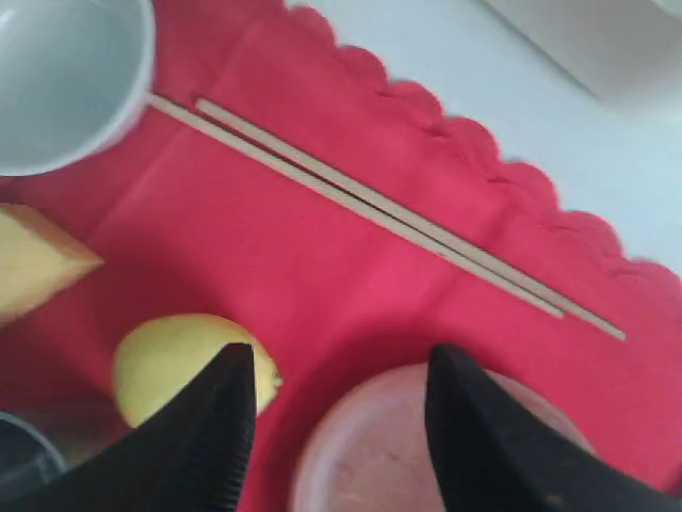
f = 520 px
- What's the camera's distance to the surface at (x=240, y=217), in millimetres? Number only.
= 276
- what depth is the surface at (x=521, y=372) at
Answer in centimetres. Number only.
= 25.7
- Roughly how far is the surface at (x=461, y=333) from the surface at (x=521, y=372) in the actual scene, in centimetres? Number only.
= 3.3
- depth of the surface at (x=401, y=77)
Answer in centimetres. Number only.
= 27.9
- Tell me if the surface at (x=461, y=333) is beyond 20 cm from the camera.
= Yes.
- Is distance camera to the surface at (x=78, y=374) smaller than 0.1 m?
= No.
